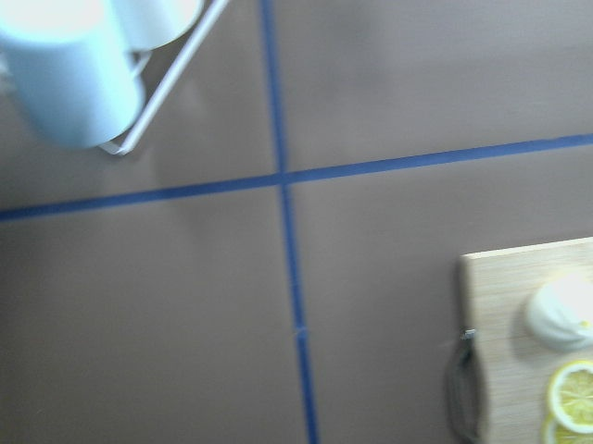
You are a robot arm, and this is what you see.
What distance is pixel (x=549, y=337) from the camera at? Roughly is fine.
approximately 335 millimetres

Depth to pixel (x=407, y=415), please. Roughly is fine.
approximately 376 millimetres

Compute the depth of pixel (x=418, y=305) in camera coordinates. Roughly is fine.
approximately 374 millimetres

